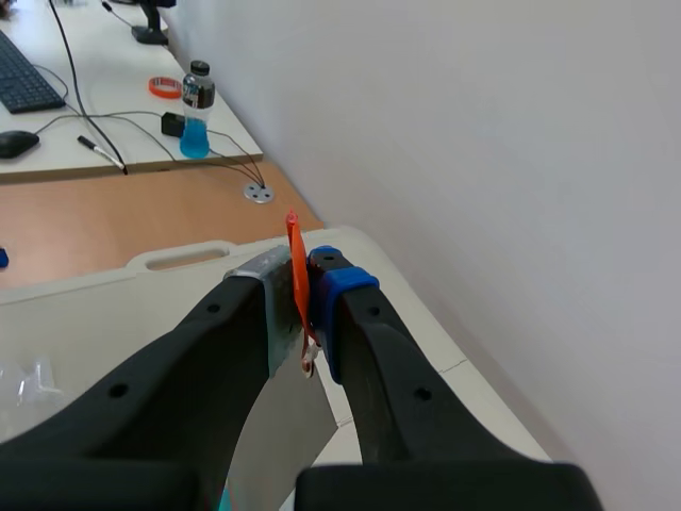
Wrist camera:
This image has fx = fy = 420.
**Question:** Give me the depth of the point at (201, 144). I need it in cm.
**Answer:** 98.7 centimeters

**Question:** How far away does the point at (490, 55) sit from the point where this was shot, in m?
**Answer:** 0.575 meters

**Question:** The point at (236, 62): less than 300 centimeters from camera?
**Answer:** yes

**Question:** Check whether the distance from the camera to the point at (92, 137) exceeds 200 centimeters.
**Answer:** no

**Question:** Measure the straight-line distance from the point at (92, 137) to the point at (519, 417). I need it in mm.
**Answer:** 1033 millimeters

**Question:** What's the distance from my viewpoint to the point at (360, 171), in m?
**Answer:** 0.845 meters

